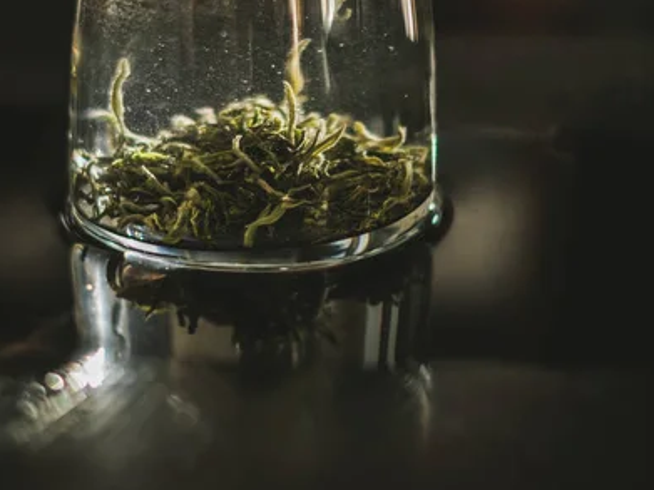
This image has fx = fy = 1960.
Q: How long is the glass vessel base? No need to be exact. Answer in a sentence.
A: The object referred to as the glass vessel base is roughly 7 cm long.
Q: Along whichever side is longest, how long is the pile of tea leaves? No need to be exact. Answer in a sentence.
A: Physically, the pile of tea leaves is about 7 cm in length.
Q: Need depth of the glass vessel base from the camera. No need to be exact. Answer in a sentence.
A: From the look of it, the glass vessel base is 36 cm from the camera.
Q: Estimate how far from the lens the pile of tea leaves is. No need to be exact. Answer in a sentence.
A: Relative to the camera, the pile of tea leaves sits at a depth of 36 cm.
